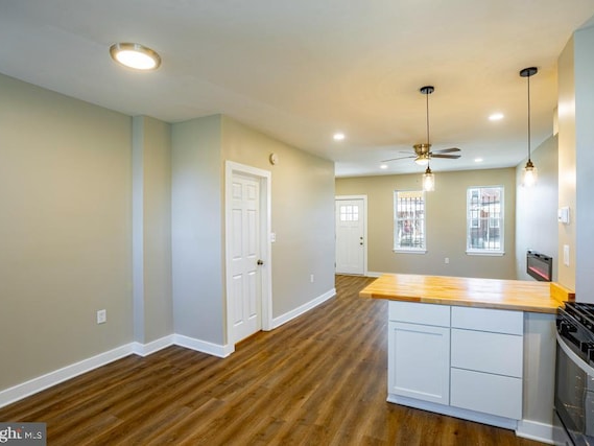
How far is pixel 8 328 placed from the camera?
99.7 inches

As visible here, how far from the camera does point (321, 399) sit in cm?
252

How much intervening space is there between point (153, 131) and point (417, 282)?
3185 mm

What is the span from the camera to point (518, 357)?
6.46 feet

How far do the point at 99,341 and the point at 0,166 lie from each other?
1798 mm

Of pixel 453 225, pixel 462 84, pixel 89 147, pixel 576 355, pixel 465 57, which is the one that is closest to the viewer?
pixel 576 355

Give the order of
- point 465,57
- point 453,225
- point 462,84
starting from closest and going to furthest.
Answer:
point 465,57 → point 462,84 → point 453,225

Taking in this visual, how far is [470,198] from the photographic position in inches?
271

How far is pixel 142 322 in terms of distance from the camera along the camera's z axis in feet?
11.2

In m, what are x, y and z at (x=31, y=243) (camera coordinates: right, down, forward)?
(-2.23, 0.18, 2.67)

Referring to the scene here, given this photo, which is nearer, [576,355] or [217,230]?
[576,355]

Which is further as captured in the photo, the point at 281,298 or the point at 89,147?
the point at 281,298

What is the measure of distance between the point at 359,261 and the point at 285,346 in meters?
4.75

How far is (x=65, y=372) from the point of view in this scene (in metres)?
2.88

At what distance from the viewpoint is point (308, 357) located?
10.8 ft

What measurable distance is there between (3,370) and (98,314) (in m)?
0.76

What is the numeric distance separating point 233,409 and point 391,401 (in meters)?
1.25

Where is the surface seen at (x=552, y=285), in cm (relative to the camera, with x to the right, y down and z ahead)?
(189, 46, 220)

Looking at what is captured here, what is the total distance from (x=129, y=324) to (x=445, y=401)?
316cm

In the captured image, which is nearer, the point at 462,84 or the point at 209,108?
the point at 462,84

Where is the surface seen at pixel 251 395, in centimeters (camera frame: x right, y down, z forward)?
(-38, 146, 261)

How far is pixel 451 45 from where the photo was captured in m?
1.99

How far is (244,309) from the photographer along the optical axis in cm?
377
